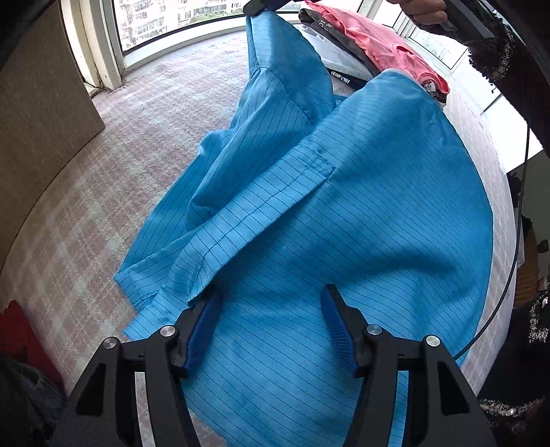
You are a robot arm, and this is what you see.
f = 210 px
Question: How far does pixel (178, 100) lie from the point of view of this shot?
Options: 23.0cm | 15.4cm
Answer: 15.4cm

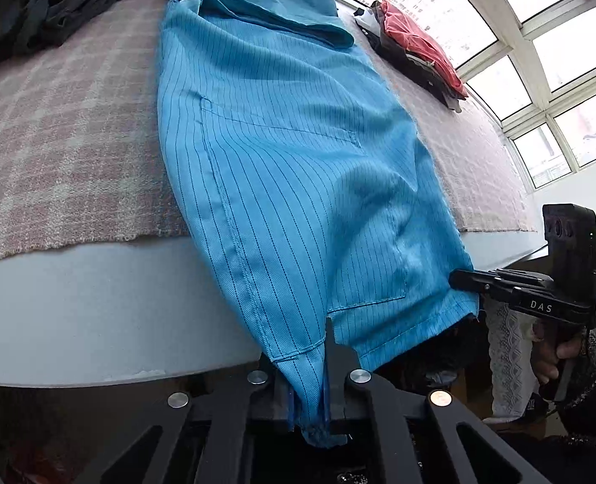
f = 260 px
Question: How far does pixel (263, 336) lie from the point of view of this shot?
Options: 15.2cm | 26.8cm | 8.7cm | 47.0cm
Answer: 8.7cm

